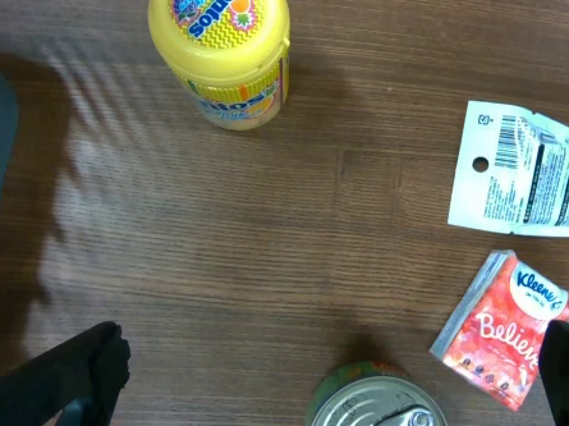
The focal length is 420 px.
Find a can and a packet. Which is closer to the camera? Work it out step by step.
Can: at (219, 5), depth ≈ 16.1 cm
Packet: at (491, 337), depth ≈ 22.2 cm
Depths: 16.1 < 22.2
Answer: can
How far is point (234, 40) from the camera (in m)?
0.161
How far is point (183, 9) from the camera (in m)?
0.159
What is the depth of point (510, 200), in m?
0.255
